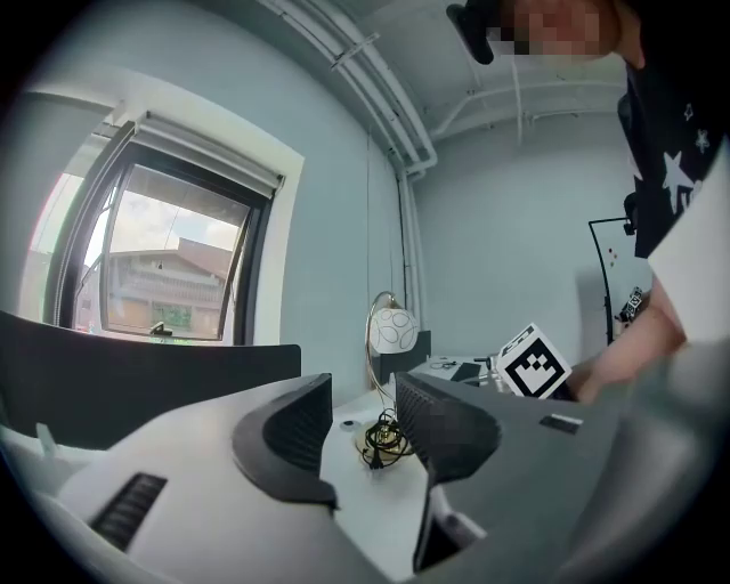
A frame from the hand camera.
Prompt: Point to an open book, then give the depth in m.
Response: I don't see any open book in this image.

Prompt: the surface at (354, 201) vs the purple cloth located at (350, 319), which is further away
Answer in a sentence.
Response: There isn't a purple cloth in this view.

